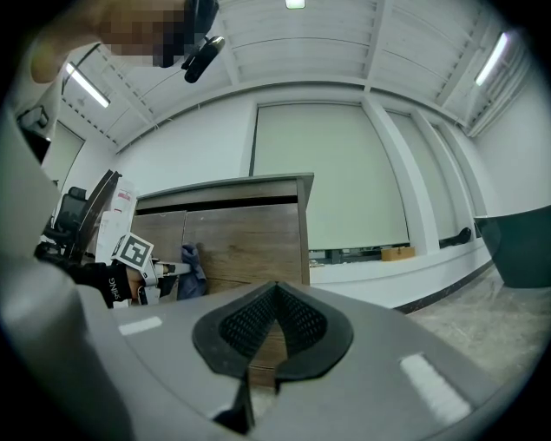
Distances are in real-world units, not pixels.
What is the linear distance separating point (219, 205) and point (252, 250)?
178 mm

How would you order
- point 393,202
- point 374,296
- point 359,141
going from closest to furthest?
point 374,296 < point 393,202 < point 359,141

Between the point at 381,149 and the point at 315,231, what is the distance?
1.236m

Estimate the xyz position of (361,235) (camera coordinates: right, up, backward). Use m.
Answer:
(0.696, -0.127, -0.941)

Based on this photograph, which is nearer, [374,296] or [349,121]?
[374,296]

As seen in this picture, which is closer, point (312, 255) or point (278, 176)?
point (278, 176)

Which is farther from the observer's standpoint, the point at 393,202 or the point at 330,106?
the point at 330,106

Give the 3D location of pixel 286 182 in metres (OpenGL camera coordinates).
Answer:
(0.032, 0.107, -0.358)

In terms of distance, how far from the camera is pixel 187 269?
0.303 m

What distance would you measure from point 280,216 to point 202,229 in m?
0.237

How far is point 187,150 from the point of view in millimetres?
1263

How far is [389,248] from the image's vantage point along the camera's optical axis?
820 millimetres

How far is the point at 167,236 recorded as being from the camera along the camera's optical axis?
38.4 centimetres

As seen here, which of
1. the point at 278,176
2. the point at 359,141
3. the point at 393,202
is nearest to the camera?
the point at 278,176

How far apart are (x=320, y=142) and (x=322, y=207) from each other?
2.401 ft

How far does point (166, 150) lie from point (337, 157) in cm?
215.7

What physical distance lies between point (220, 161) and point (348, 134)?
141.5cm

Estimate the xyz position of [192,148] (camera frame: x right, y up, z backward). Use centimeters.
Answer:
(-97.3, 82.5, -125.8)

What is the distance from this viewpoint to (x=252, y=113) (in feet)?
4.343

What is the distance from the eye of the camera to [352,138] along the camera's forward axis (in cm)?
117.7

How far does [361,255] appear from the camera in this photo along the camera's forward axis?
0.976m

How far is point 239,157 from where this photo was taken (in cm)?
110.6

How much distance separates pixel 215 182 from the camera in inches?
15.25
